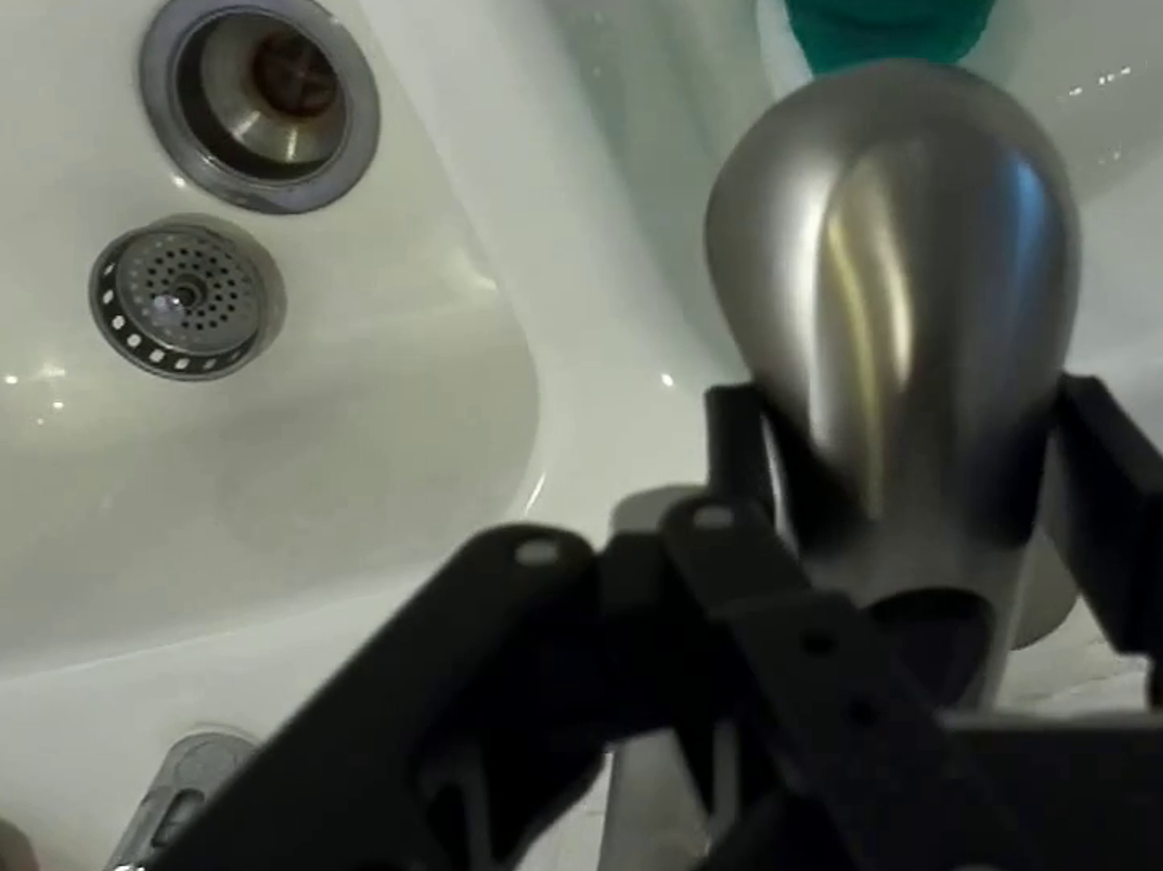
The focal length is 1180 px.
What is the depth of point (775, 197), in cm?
15.8
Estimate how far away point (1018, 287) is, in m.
0.15
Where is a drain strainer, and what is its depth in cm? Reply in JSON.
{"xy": [177, 280], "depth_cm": 58.0}
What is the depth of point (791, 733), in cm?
8.6
